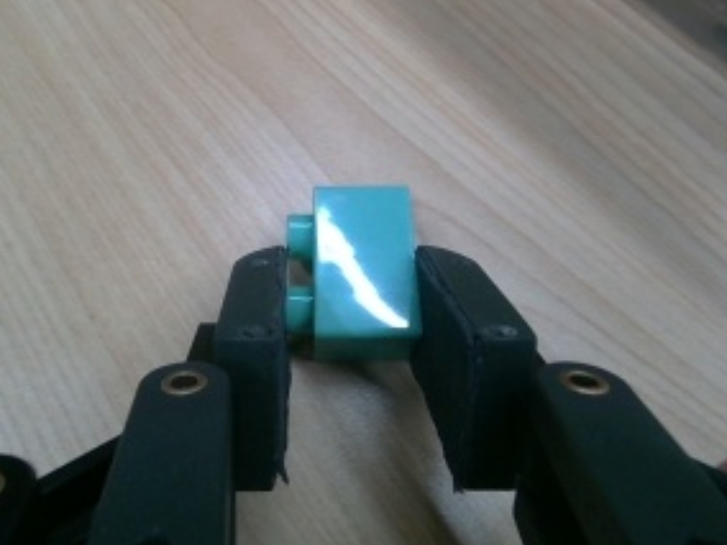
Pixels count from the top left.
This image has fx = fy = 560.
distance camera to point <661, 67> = 153 mm
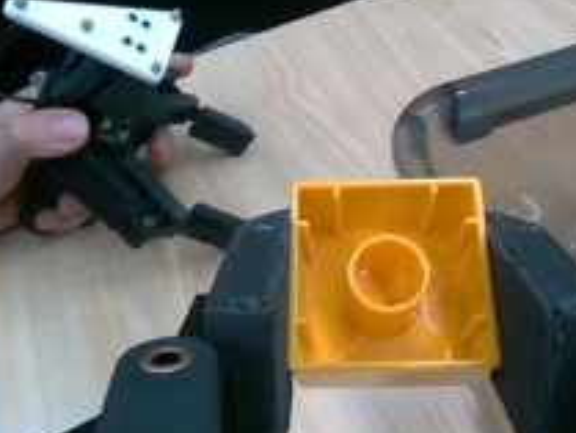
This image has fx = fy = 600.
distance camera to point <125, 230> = 323 mm
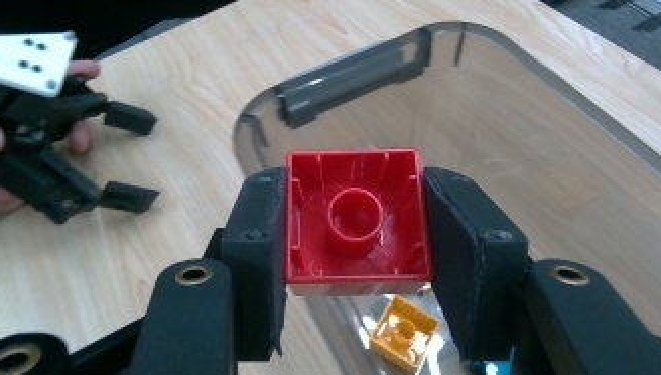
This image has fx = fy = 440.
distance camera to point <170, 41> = 459 mm
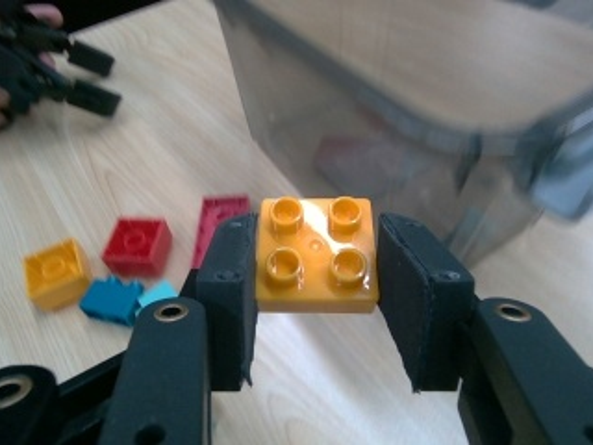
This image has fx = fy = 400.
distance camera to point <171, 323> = 65 mm
